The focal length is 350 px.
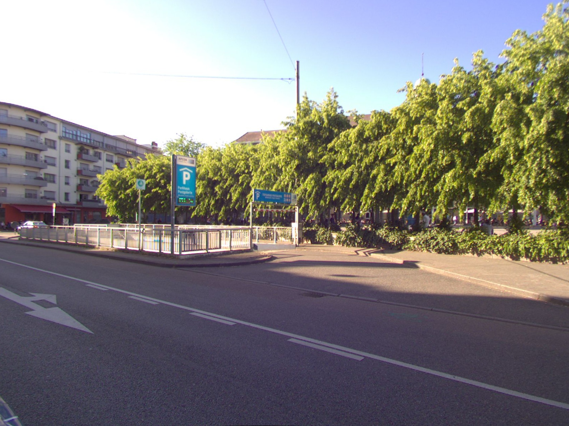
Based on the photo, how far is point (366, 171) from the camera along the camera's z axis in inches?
674

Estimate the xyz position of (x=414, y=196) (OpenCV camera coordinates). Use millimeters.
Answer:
(5340, -654, 15018)

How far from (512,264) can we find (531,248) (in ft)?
3.82

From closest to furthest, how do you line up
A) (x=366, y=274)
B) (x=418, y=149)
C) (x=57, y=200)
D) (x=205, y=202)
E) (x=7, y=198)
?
(x=366, y=274) < (x=418, y=149) < (x=205, y=202) < (x=7, y=198) < (x=57, y=200)

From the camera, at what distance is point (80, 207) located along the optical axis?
61.6 meters

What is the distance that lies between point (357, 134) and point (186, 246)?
9599 millimetres

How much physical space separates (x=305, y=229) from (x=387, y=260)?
9.63m

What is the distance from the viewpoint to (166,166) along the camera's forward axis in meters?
33.0

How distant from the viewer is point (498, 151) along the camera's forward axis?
11.7 meters

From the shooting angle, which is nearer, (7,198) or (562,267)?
(562,267)

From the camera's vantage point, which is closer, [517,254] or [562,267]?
[562,267]

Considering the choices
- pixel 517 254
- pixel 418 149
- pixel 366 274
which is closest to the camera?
pixel 366 274

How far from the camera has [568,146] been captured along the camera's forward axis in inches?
424

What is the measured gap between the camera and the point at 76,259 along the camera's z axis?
13985 mm

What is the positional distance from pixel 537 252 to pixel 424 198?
418 centimetres

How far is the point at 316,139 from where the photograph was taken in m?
20.2

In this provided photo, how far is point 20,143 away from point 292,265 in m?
56.0

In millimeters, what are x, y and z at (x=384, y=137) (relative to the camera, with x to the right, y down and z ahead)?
(4439, -3243, 16043)

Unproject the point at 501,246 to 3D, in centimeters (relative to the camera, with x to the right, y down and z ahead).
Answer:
(765, 116, 1300)

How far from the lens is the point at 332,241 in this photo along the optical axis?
20.0 m

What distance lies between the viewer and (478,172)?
42.0 feet

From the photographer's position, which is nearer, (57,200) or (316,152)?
(316,152)

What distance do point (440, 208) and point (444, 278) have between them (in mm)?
5270
